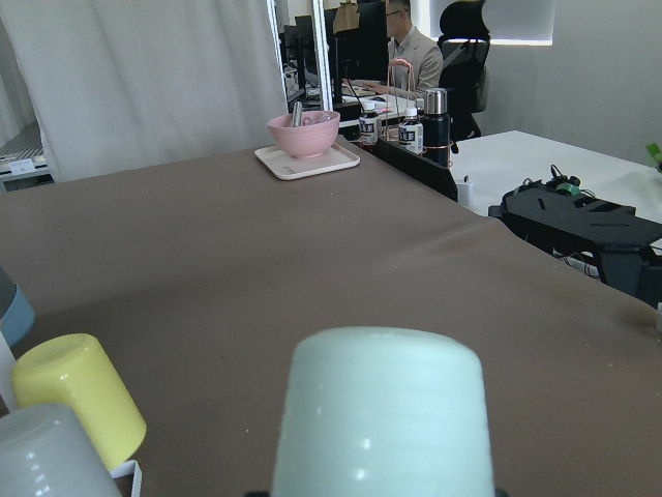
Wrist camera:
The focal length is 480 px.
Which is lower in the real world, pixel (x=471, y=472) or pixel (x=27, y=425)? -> Pixel (x=27, y=425)
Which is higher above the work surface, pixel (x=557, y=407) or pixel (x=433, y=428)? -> Pixel (x=433, y=428)
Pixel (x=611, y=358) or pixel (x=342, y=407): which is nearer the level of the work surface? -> Pixel (x=611, y=358)
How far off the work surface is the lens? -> ~13.8 inches
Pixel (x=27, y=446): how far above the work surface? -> ~6.4 inches
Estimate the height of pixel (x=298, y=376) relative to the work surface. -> ~10.3 inches
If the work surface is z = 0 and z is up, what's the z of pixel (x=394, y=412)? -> ~10.2 inches
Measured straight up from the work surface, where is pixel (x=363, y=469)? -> ~9.9 inches
